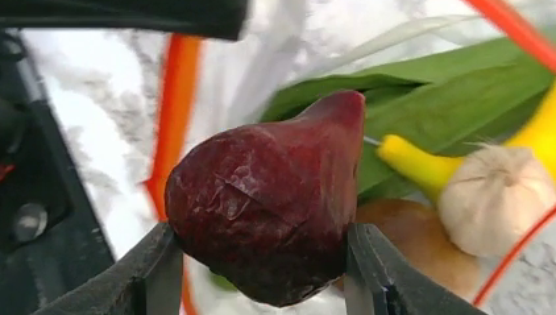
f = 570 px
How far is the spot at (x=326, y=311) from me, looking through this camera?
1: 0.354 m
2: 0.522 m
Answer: 1
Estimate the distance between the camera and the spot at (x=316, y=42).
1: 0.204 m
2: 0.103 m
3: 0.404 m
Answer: 3
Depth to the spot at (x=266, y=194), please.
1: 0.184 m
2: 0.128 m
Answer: 2
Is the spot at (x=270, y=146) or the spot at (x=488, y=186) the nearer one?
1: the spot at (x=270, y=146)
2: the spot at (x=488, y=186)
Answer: 1
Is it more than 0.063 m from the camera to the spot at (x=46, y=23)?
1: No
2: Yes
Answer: 2
